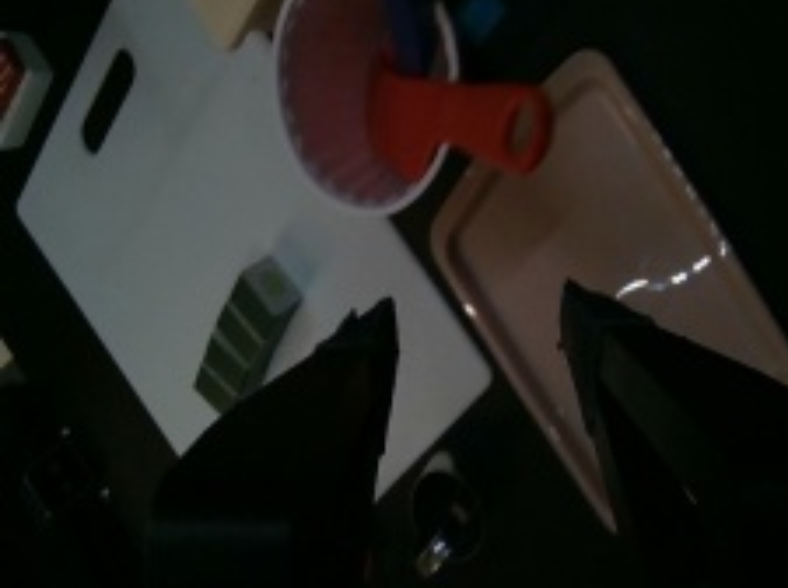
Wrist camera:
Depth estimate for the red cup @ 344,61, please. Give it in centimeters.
28.9 cm

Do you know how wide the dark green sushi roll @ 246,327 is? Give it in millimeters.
42 mm

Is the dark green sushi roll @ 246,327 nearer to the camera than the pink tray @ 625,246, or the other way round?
The pink tray

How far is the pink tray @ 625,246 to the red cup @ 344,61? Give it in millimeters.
188 mm

